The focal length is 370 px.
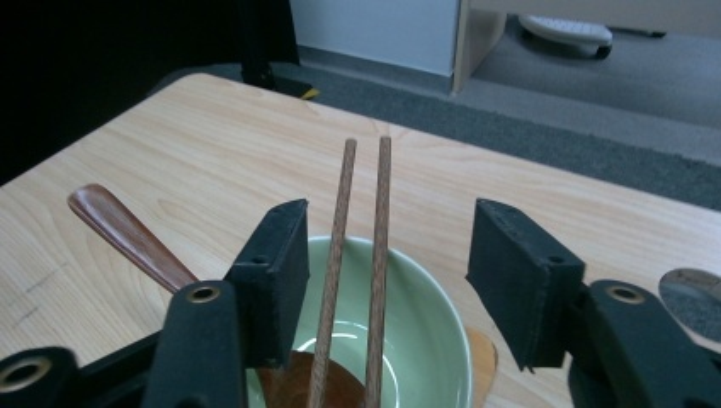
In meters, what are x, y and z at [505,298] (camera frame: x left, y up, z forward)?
(-0.034, -0.022, 0.085)

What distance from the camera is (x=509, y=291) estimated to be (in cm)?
8.3

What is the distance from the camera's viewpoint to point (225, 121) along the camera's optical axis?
1.294ft

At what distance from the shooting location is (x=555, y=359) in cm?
7.6

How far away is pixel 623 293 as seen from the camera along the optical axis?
0.217ft

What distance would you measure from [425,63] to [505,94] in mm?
335

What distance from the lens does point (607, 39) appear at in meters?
1.488

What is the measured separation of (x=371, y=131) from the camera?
36.1 centimetres

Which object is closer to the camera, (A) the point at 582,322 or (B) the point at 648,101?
(A) the point at 582,322

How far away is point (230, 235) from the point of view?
0.939 feet

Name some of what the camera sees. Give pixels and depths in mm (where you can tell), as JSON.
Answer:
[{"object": "bowl", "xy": [429, 339], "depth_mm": 173}, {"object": "spoon", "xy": [126, 233], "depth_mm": 164}, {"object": "chopsticks", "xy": [380, 249]}]

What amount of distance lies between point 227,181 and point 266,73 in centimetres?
128.3

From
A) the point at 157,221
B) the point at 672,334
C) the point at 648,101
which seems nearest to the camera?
the point at 672,334

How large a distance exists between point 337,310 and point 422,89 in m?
1.436

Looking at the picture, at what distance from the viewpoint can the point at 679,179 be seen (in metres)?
1.067

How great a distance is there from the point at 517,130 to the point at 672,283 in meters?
1.153

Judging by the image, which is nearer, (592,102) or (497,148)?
(497,148)

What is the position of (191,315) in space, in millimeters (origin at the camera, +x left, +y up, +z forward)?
(27, -18, 60)
